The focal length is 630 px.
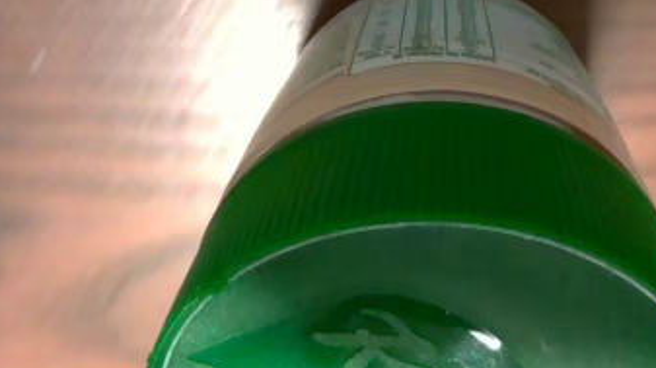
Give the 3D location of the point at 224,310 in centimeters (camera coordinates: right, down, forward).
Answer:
(-1.1, 1.3, 7.0)

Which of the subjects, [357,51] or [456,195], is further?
[357,51]

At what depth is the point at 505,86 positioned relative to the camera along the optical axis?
8.3 centimetres

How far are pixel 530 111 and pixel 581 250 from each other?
24mm

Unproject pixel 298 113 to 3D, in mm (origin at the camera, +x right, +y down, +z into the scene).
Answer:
(-4, -10, 89)

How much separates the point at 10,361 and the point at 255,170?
16.4cm

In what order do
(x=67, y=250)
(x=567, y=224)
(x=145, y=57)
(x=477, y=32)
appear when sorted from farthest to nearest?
(x=67, y=250) → (x=145, y=57) → (x=477, y=32) → (x=567, y=224)

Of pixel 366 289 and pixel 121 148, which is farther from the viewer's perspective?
pixel 121 148

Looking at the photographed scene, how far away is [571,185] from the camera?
0.07m

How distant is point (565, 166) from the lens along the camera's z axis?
71 millimetres

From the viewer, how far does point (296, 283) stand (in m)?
0.07

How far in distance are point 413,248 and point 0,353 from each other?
185 mm

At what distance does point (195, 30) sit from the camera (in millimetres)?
138

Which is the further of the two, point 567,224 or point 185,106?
point 185,106

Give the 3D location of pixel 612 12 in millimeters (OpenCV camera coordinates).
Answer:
(59, -36, 124)

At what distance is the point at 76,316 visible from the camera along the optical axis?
0.20 meters

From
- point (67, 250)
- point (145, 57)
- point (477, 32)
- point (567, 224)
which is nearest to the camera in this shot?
point (567, 224)

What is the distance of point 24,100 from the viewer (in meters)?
0.15

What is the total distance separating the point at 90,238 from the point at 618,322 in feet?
0.48

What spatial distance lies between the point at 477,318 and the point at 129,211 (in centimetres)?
12.2

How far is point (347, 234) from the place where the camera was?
0.211 feet

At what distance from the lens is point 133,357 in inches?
8.05
